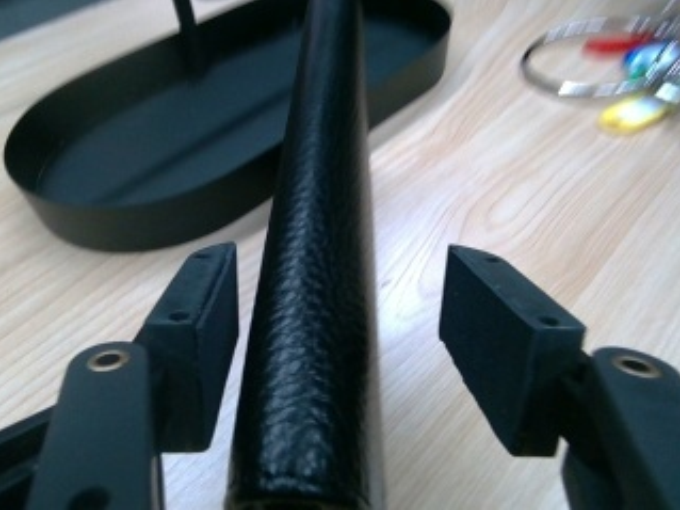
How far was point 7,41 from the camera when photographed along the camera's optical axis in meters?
0.400

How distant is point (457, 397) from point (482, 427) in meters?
0.012

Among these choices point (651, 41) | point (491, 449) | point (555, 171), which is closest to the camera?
point (491, 449)

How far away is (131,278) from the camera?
0.205 m

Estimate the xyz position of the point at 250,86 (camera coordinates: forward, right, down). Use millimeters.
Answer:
(316, -62, -117)

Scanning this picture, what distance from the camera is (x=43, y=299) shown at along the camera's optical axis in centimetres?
19.7

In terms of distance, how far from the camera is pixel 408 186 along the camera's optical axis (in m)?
0.241

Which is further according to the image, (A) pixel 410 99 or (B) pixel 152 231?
(A) pixel 410 99

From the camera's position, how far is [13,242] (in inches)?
8.76

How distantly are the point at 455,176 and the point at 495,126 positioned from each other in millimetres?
51

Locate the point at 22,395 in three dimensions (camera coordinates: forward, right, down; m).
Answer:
(0.167, -0.122, 0.054)

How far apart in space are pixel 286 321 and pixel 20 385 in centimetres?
16.2

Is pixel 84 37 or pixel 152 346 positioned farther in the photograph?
pixel 84 37

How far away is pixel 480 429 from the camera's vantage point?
15.8cm

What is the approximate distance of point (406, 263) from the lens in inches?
8.14

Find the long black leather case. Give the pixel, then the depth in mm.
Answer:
[320,244], 76 mm

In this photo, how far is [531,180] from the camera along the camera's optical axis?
0.240 m

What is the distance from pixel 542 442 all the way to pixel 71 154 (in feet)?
0.960
